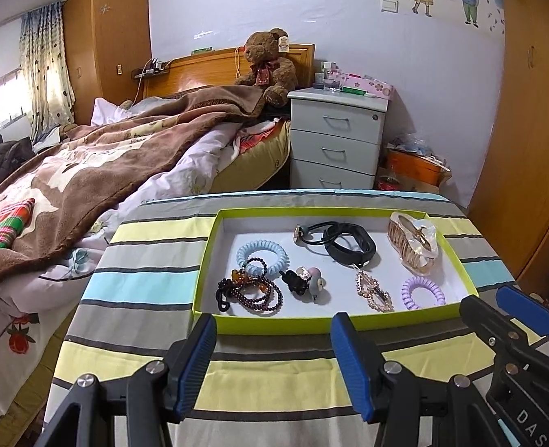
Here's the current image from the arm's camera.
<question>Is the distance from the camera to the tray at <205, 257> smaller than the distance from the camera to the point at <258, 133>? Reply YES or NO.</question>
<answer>YES</answer>
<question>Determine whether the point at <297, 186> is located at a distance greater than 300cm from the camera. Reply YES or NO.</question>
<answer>NO</answer>
